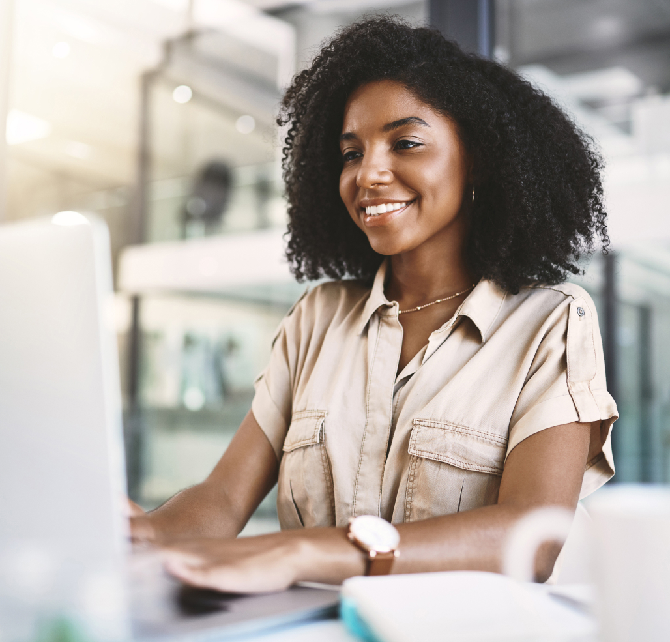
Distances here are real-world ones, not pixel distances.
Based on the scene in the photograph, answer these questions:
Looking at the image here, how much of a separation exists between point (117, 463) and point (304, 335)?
97 centimetres

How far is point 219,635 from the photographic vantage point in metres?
0.63

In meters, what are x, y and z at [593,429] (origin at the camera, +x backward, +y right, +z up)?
(-1.22, 0.42, -0.18)

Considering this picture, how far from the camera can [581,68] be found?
250cm

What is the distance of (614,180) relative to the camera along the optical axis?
7.88 ft

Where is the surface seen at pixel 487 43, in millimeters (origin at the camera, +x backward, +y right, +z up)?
(-2253, 456, 830)

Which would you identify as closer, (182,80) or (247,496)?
(247,496)

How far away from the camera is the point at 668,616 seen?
49cm

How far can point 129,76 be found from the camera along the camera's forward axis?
11.2 ft

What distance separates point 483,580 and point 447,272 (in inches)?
33.7

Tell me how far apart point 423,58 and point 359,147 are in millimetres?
212

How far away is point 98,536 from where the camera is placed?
0.57 meters

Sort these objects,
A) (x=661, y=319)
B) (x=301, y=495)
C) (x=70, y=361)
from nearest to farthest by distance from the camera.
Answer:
(x=70, y=361) → (x=301, y=495) → (x=661, y=319)

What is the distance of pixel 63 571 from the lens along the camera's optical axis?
1.42 feet

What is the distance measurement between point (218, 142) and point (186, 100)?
10.7 inches

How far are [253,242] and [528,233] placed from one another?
1.94 m

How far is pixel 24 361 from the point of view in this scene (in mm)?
582

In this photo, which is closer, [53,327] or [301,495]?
[53,327]

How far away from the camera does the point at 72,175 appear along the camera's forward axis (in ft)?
11.4

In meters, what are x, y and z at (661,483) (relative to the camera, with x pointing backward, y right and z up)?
(-2.39, 1.04, -0.52)

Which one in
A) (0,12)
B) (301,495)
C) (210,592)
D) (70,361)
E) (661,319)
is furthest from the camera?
(0,12)

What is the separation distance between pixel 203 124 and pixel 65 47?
2.37 feet

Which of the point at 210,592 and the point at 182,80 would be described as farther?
the point at 182,80
